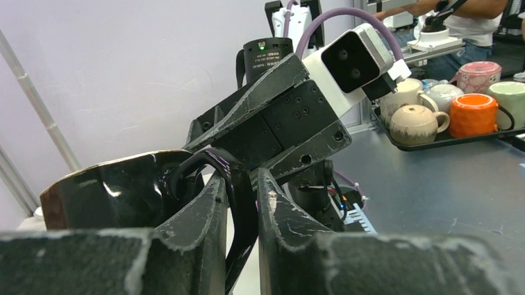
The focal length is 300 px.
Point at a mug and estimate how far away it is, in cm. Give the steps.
Location: (474, 107)
Endpoints: (477, 94), (482, 133)
Span in pixels = √((482 - 477)² + (133 - 94)²) = 39 px
Real span ≈ 9.4 cm
Distance from the camera = focal length · real span / span in pixels = 300 · 9.4 / 39 = 72.3 cm
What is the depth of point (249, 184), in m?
0.126
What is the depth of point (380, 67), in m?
0.219
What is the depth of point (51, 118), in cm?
65.2
